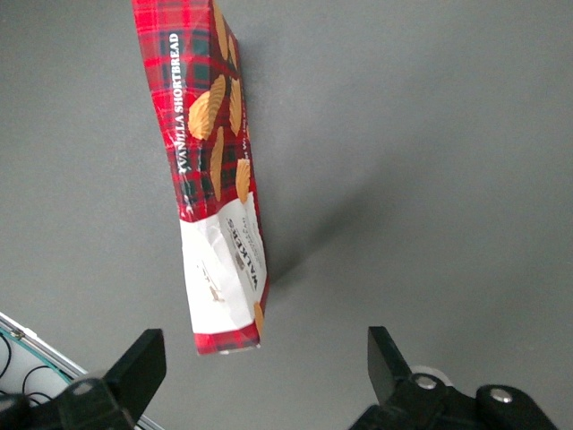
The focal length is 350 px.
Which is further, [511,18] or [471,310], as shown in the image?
[471,310]

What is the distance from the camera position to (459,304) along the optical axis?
33.4 centimetres

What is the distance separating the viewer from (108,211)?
30.0 centimetres

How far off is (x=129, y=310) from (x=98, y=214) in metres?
0.092

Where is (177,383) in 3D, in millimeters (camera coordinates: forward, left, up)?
(337, 109, -160)

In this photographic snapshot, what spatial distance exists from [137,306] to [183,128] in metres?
0.205

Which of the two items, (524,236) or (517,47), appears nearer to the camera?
(517,47)

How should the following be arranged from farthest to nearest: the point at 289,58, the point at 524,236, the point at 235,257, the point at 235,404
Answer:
the point at 235,404 → the point at 524,236 → the point at 289,58 → the point at 235,257

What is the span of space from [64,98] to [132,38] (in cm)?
7.4

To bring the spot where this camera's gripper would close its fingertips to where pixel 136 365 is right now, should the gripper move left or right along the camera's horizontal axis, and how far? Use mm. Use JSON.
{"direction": "left", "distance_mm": 41}

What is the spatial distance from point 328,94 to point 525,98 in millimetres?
170

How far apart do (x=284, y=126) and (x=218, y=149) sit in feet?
0.270

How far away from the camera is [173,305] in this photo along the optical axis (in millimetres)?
320

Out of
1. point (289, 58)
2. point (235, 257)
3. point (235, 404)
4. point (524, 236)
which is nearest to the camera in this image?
point (235, 257)

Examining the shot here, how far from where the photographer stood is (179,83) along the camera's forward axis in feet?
0.593

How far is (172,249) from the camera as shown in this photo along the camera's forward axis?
309 mm

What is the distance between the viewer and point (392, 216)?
1.027ft

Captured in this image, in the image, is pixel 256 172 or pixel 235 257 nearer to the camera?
pixel 235 257

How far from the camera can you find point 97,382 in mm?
107

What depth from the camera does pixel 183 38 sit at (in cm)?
17.9

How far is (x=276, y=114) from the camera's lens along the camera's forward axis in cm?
29.1

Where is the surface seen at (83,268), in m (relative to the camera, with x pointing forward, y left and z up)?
(0.309, 0.184, -0.043)

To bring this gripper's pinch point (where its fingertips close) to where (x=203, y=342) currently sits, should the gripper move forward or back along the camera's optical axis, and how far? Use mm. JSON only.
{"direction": "forward", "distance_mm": 53}

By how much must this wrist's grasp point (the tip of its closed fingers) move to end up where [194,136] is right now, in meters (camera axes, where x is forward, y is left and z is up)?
(0.024, 0.039, 0.097)

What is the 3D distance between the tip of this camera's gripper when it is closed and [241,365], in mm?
199

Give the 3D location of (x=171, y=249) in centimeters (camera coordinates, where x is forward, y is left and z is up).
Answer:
(30.9, 10.5, -2.7)
